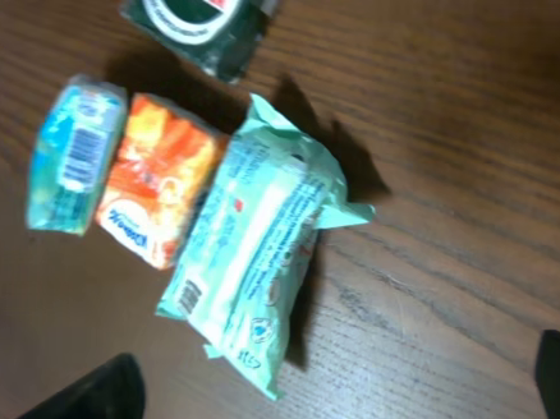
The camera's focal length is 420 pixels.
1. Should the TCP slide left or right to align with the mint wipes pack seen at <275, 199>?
left
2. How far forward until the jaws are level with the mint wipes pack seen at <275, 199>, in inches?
3.6in
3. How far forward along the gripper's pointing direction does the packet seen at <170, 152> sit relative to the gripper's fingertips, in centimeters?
11.9cm
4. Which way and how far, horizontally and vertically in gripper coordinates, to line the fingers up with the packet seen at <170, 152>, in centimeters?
left: 7.4cm, up: 2.3cm
